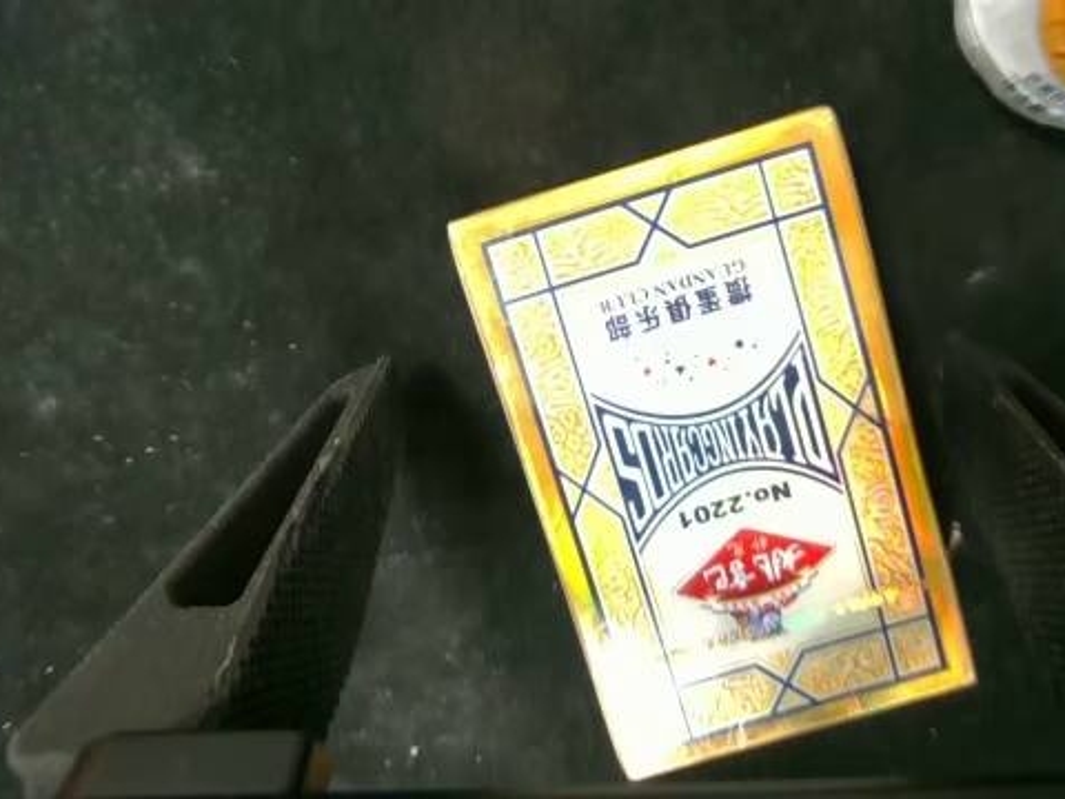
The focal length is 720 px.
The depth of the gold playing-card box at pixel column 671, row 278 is 11 centimeters.
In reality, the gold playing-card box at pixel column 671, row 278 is 6 centimeters wide.
